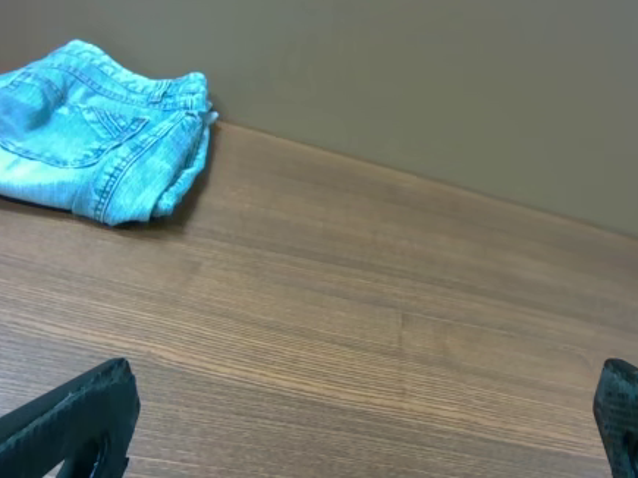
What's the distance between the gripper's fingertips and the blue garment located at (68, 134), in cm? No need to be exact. 44cm
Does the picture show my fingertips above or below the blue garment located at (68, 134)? below
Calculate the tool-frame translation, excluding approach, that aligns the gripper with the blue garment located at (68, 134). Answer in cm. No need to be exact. left by 27cm, down by 5cm
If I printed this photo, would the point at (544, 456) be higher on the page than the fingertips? no
